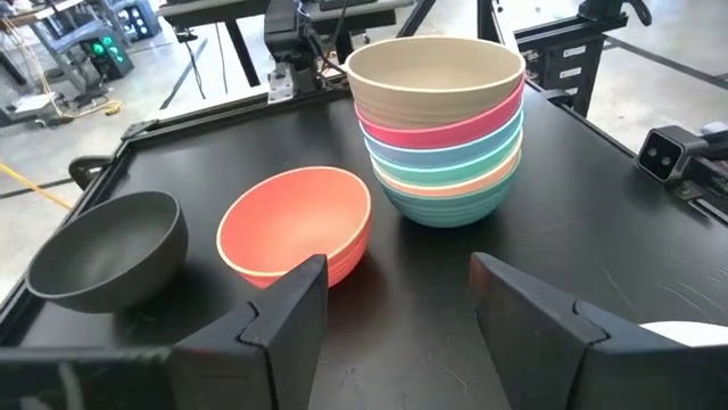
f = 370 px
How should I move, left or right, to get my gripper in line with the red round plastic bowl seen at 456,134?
Right

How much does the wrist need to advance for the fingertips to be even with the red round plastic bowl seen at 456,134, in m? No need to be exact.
0.20 m

